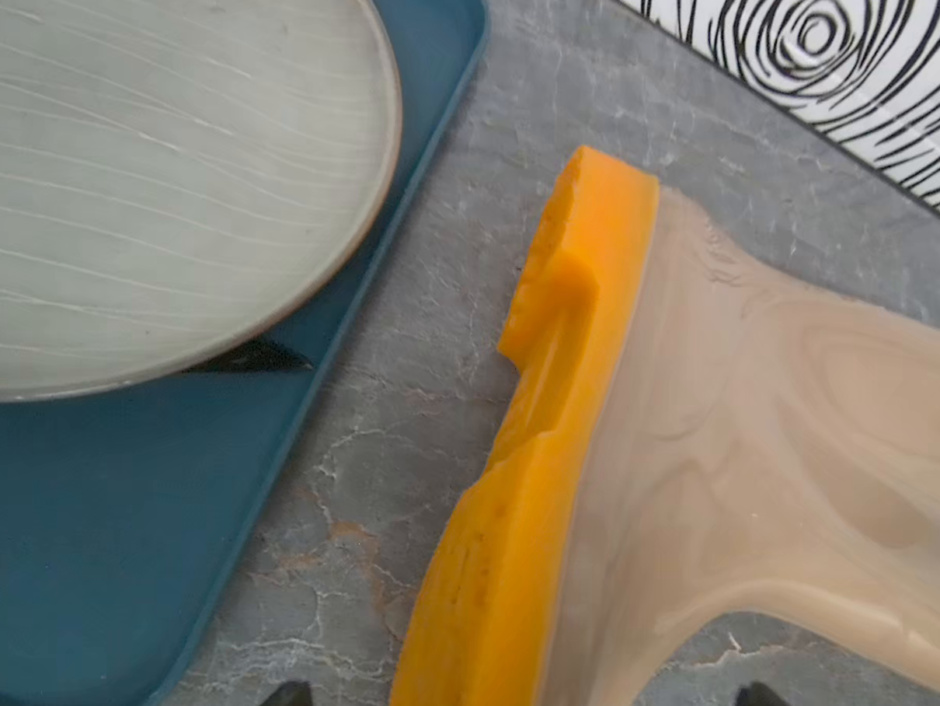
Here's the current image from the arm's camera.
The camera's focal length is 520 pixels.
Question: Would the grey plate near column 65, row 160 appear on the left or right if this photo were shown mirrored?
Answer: Right.

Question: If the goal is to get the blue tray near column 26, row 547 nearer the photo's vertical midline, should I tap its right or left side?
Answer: Left.

